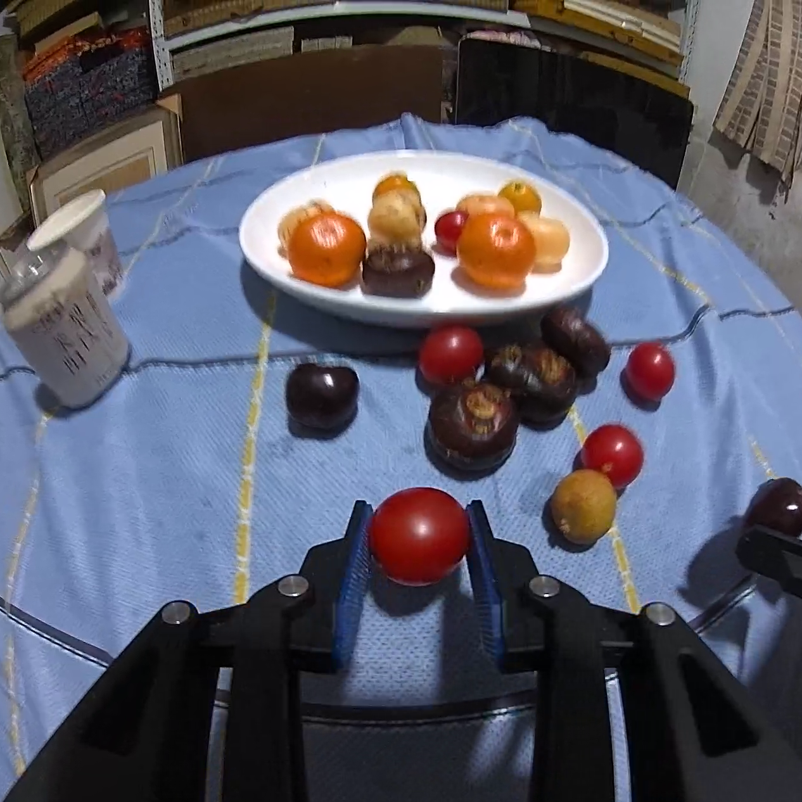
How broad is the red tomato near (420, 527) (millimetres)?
Approx. 28 millimeters
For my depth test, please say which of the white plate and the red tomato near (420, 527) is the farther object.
The white plate
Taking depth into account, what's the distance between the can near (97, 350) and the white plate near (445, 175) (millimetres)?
Approx. 319 millimeters
